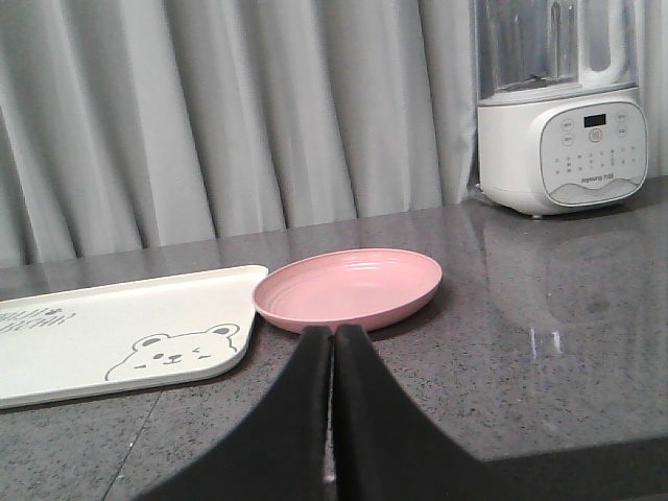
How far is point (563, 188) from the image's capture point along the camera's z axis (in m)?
0.704

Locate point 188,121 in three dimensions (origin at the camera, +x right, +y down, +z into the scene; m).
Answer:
(-0.243, -0.190, 0.868)

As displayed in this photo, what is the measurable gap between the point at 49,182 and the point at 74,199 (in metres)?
0.049

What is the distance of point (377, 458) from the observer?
2.65 inches

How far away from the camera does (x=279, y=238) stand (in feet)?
2.831

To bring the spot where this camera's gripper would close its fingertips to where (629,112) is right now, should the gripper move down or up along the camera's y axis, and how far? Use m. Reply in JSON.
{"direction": "up", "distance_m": 0.193}

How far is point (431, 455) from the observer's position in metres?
0.069

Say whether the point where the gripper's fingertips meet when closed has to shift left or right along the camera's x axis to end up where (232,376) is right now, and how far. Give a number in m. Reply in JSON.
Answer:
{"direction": "left", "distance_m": 0.084}

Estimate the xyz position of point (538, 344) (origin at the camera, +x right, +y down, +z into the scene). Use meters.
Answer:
(0.163, 0.088, 0.414)

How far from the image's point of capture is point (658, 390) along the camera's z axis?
33.7 cm

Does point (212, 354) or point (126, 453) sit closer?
point (126, 453)

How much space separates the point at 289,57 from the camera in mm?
863

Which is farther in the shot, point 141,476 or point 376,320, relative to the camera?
point 376,320

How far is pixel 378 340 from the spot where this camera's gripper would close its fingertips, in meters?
0.344

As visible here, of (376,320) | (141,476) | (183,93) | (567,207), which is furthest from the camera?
(183,93)

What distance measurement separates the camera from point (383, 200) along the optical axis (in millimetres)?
931

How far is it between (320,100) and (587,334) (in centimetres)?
58.4

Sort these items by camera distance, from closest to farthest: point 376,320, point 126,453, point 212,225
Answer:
point 126,453, point 376,320, point 212,225

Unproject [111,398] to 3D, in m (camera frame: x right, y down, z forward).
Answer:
(-0.182, 0.134, 0.426)

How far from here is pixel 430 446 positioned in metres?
0.071

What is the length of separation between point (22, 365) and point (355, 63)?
2.141 feet

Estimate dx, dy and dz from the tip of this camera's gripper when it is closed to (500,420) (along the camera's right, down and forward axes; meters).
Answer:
(0.106, 0.088, 0.212)

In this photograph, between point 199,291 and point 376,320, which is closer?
point 376,320

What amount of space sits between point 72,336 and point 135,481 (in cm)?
28.4

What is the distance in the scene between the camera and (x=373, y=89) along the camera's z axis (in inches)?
34.88

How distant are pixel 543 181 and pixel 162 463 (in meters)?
0.580

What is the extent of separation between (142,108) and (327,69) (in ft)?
1.031
